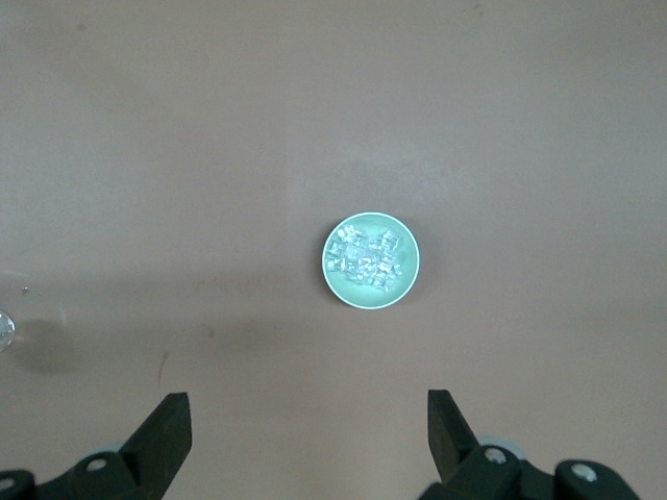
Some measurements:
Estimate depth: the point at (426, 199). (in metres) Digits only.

0.606

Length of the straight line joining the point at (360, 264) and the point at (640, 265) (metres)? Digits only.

0.444

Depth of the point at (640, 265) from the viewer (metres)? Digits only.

0.626

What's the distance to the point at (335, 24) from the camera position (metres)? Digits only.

0.579

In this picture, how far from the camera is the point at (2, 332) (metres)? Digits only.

0.597

